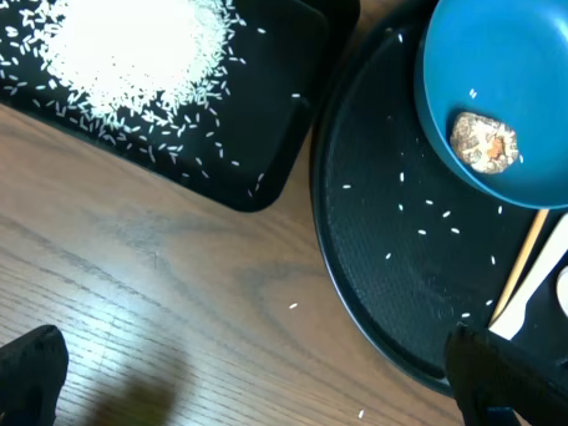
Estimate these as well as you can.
<question>Is the white spoon less than 600 mm away from the gripper tips or not?
a: No
b: Yes</question>
<answer>b</answer>
<question>How far do the fingertips need to slide left or right to match up with the round black tray at pixel (419, 282)?
a: 134 mm right
b: 134 mm left</question>
<answer>a</answer>
<question>Is the shallow black rectangular tray at pixel (302, 8) at a distance of less than 600 mm from the tips of the gripper fingers?
a: Yes
b: No</question>
<answer>a</answer>
